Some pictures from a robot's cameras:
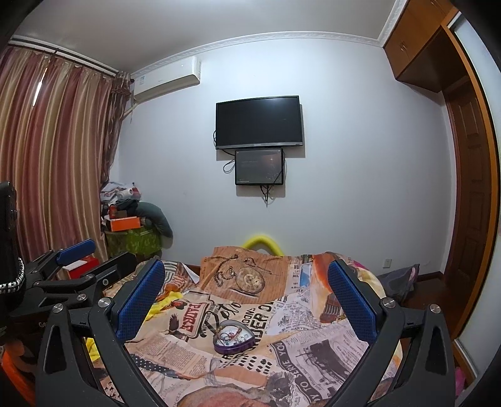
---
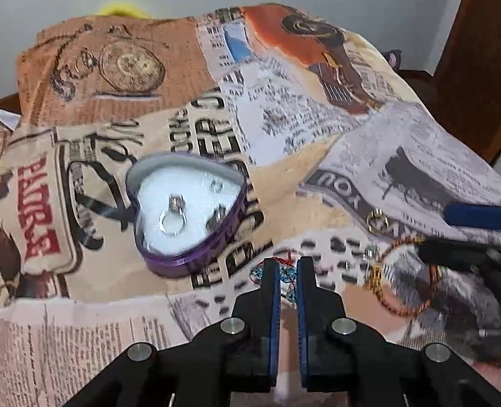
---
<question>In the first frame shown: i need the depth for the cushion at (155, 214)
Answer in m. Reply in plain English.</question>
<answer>That's 1.67 m.</answer>
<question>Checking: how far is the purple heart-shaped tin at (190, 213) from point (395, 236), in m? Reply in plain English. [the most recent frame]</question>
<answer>Straight line: 0.16 m.</answer>
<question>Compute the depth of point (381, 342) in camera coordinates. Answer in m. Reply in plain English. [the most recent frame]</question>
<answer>Point (381, 342) sits about 0.07 m away.</answer>
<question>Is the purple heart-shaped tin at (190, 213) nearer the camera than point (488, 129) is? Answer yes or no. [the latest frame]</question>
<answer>yes</answer>
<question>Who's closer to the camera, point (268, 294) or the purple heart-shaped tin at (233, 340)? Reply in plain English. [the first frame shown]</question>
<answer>Pretty sure it's the purple heart-shaped tin at (233, 340).</answer>
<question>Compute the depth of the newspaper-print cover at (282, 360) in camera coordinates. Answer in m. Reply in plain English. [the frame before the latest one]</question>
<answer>0.31 m from the camera.</answer>
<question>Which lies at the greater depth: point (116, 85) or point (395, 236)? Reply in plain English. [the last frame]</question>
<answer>I think point (116, 85).</answer>
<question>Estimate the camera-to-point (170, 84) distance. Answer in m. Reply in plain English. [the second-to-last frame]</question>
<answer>Approximately 1.61 m.</answer>
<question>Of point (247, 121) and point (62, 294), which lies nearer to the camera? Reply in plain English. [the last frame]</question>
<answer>Point (62, 294) is nearer.</answer>
